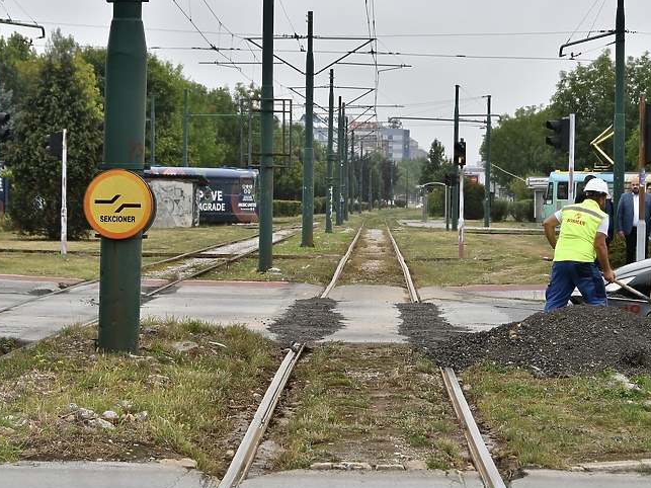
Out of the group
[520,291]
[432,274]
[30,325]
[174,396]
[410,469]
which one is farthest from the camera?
[432,274]

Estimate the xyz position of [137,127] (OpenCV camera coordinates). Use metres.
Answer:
(-1.59, -0.99, 9.06)

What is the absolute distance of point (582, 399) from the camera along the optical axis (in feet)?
26.2

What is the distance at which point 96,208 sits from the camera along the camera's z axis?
8.94 metres

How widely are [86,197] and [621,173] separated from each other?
1310 cm

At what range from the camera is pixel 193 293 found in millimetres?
17330

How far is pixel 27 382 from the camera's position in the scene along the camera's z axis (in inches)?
318

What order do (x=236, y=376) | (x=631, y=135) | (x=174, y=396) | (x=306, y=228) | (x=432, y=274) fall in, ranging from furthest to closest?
1. (x=631, y=135)
2. (x=306, y=228)
3. (x=432, y=274)
4. (x=236, y=376)
5. (x=174, y=396)

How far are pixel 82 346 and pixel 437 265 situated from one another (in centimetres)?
1659

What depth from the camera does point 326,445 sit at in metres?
6.71

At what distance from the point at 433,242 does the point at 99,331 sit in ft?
102

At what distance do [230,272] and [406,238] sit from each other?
880 inches

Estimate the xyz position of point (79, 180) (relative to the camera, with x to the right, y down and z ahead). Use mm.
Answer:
(-7882, -2028, 34357)

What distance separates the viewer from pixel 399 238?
44.0 metres

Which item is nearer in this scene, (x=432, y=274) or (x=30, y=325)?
(x=30, y=325)

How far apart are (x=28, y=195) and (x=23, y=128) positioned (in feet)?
8.07

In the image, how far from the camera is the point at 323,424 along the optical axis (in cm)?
719

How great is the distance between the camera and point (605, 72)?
77.6 m

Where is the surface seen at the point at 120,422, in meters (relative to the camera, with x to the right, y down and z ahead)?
(-1.30, 1.14, 6.83)

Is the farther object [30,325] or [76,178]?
[76,178]

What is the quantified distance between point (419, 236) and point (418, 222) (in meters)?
28.6

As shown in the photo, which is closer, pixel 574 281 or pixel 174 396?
pixel 174 396

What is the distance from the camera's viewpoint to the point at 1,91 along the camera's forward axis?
2451 inches
